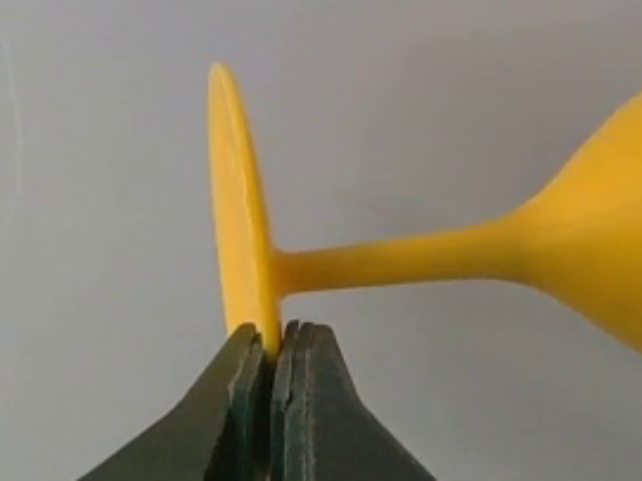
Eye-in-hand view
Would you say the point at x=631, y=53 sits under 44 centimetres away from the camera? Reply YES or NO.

YES

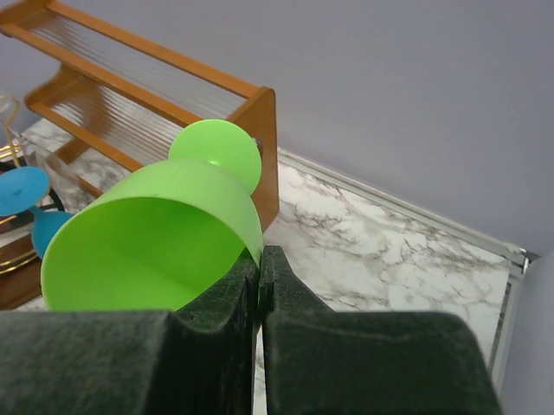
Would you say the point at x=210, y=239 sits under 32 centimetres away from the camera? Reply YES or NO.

YES

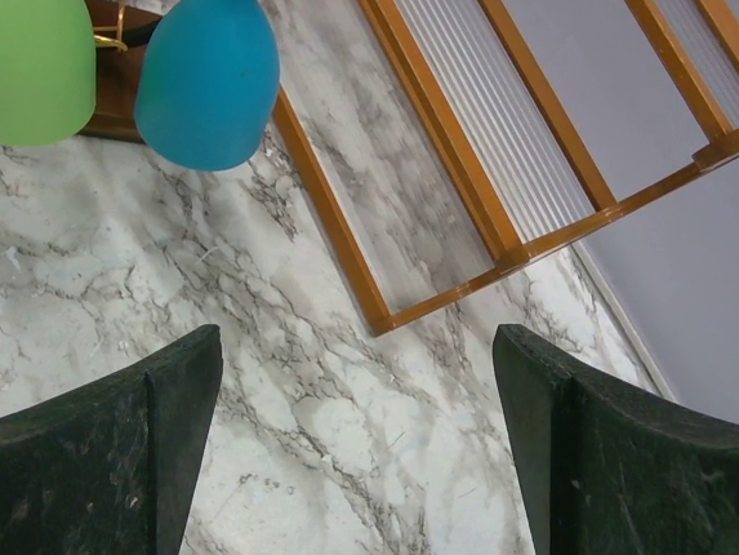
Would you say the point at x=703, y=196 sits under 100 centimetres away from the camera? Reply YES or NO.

YES

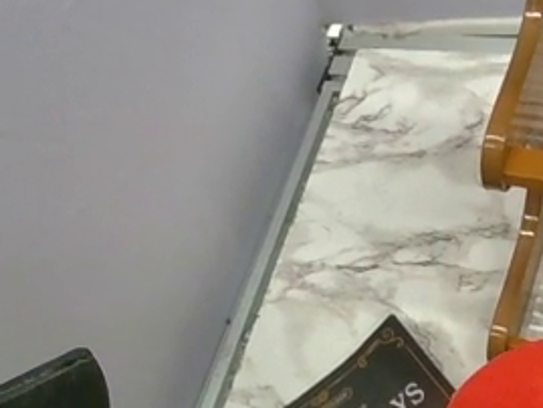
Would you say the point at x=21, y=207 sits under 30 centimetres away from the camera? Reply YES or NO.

NO

